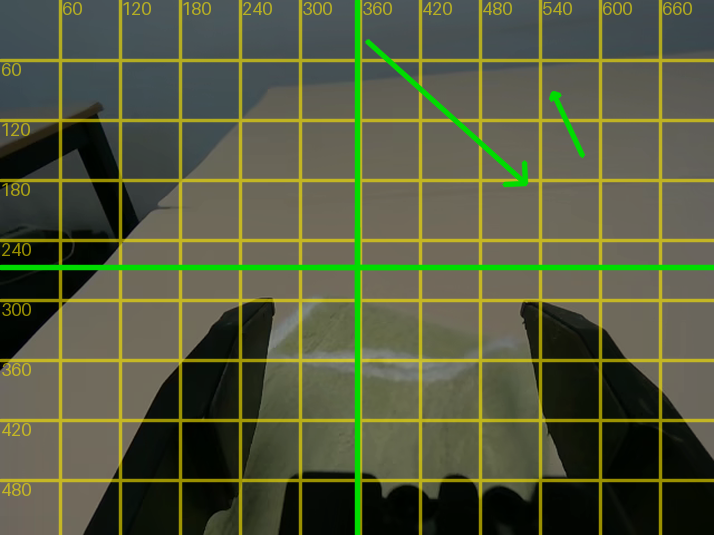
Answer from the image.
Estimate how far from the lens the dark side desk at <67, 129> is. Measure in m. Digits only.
0.925
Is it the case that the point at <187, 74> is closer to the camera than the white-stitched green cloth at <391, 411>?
no
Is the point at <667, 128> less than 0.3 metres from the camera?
no
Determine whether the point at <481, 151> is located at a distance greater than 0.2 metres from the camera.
yes
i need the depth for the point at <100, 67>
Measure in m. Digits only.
1.226
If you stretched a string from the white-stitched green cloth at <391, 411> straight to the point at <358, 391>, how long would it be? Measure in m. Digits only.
0.017
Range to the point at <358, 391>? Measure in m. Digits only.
0.199
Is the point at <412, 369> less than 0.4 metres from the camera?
yes
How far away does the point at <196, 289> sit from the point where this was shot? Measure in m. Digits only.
0.327
